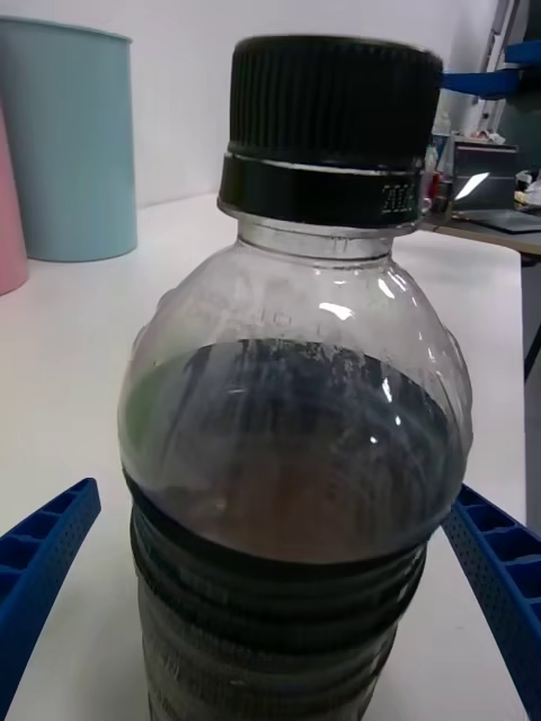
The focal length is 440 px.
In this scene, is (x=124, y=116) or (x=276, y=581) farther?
(x=124, y=116)

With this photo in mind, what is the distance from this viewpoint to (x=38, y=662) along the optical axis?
0.500ft

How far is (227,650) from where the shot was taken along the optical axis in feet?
0.26

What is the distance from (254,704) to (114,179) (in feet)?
1.67

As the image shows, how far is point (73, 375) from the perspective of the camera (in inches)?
12.06

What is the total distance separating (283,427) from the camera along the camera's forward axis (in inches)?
2.63

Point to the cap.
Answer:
[327, 124]

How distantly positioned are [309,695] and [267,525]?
0.05 meters

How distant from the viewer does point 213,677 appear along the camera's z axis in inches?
3.40

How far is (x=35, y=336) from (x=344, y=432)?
0.35 metres

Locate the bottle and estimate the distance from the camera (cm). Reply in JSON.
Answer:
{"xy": [295, 451], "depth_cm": 6.6}

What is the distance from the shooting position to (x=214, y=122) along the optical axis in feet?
2.79

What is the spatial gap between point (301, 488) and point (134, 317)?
356mm

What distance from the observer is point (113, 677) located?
0.15 meters

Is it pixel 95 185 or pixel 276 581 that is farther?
pixel 95 185

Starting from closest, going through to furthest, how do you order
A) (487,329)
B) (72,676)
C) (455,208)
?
(72,676) → (487,329) → (455,208)

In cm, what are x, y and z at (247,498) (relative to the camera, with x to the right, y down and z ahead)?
(-0.3, 2.0, 6.6)

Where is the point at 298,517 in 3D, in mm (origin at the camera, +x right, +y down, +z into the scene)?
(4, 23, 66)

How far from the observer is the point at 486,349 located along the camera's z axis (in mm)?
404
